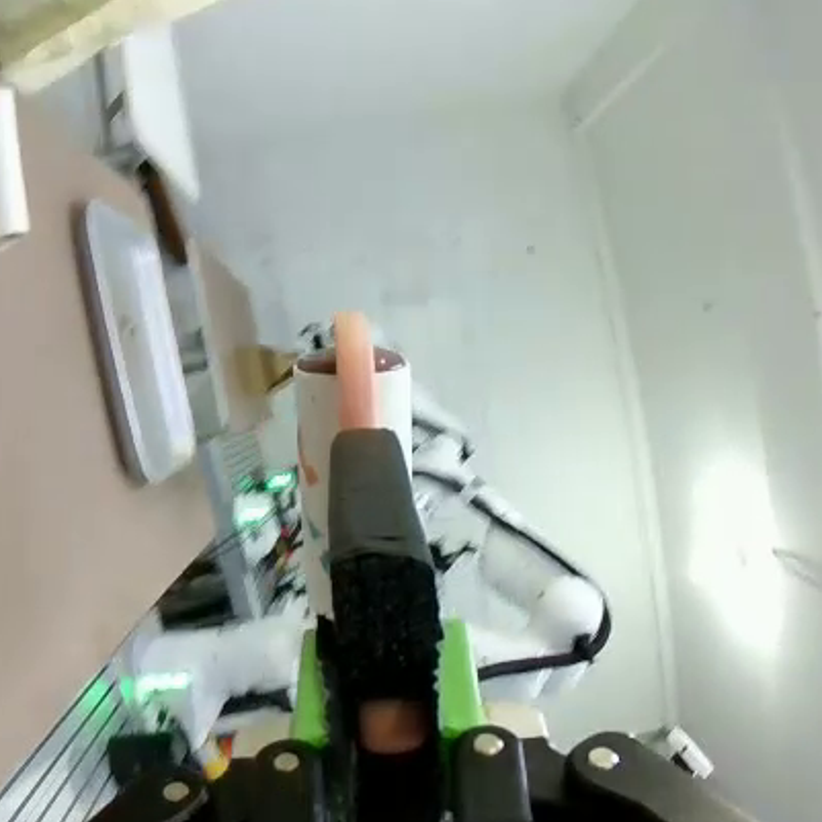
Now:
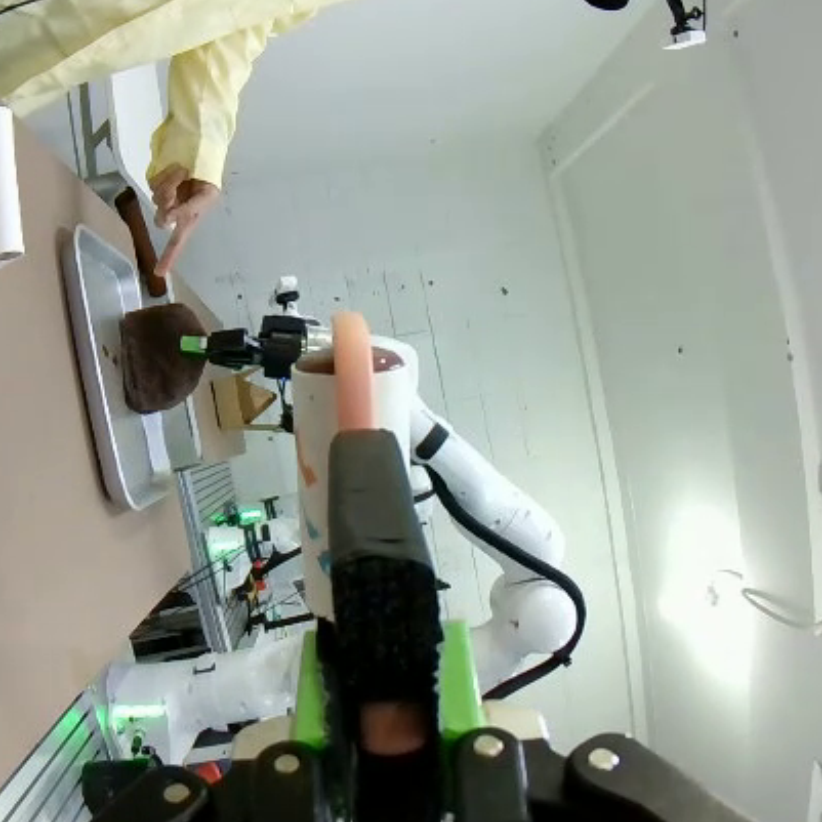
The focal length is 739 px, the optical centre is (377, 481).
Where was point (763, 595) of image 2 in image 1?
[792, 556]
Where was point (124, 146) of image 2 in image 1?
[139, 117]
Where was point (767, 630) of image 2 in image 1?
[796, 591]
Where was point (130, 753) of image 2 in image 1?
[155, 725]
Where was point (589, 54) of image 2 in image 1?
[607, 11]
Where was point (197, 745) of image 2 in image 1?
[223, 714]
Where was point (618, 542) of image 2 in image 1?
[646, 503]
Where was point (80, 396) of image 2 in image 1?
[97, 370]
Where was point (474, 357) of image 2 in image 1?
[500, 319]
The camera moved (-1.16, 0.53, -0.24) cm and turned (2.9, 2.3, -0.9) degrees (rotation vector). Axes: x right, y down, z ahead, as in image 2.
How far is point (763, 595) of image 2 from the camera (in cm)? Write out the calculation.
Same point in image 1: (792, 556)
Lens distortion: too large to triangulate
Depth: about 302.8 cm
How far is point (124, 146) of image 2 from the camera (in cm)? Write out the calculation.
Same point in image 1: (139, 117)
Lens distortion: too large to triangulate
Depth: about 127.1 cm
